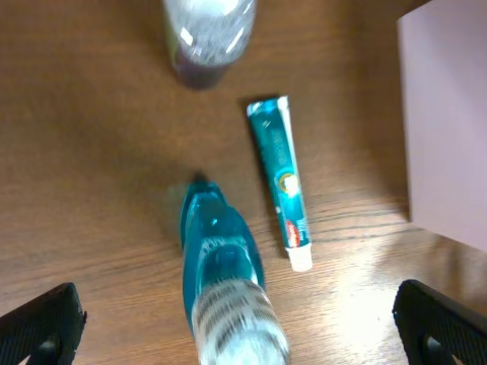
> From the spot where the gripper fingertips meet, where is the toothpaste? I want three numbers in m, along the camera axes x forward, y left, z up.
(0.172, -0.021, 0.092)
